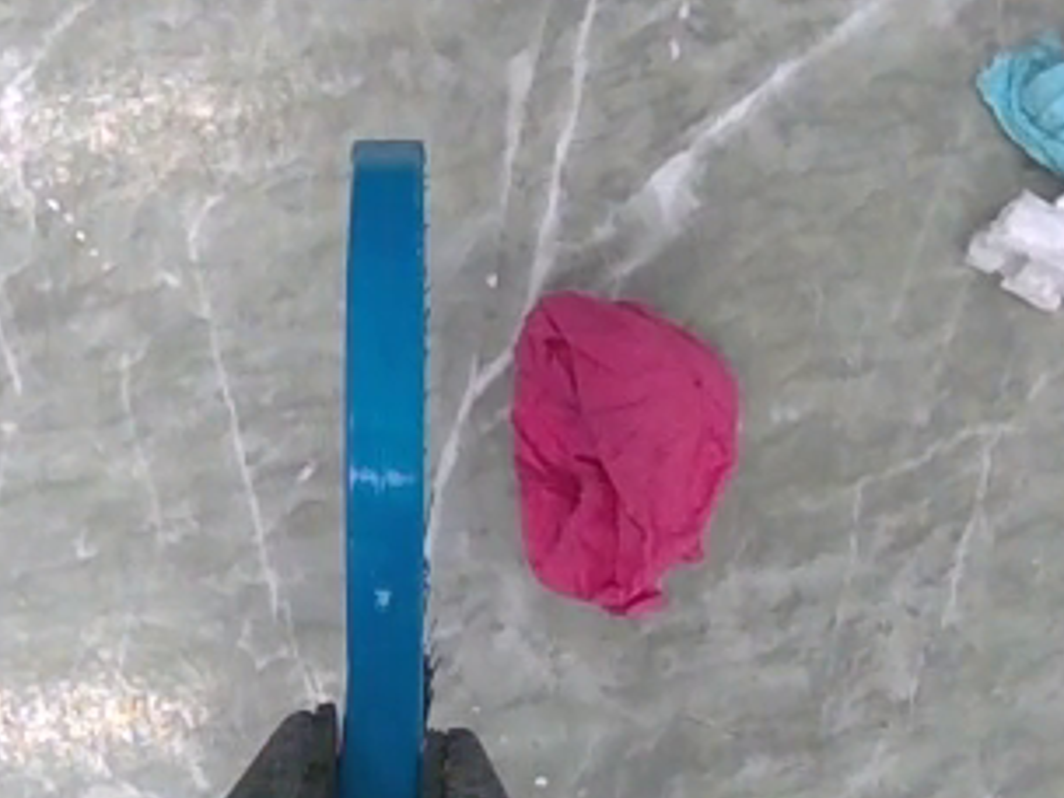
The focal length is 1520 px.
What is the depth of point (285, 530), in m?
0.365
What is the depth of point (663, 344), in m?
0.336
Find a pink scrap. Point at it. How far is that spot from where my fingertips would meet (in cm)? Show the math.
Where the fingertips would meet: pixel (392, 750), depth ≈ 14.9 cm
Pink scrap: pixel (617, 442), depth ≈ 33.1 cm
Ahead = object depth − fingertip depth = 33.1 − 14.9 = 18.2 cm
Right of the fingertips ≈ 4.2 cm
Down from the fingertips ≈ -4.6 cm
Total distance = √(ahead² + right² + down²) = √(18.2² + 4.2² + (-4.6)²) = 19.2 cm
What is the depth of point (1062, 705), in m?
0.396
